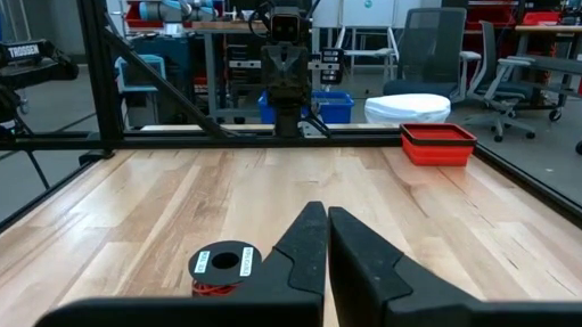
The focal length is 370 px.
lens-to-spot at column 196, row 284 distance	12.7 in.
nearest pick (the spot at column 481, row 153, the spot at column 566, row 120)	The spot at column 481, row 153.
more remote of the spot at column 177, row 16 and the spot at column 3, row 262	The spot at column 177, row 16.
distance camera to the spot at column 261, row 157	27.6 in.
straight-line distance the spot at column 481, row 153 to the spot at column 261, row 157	16.5 in.
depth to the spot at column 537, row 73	145.6 in.
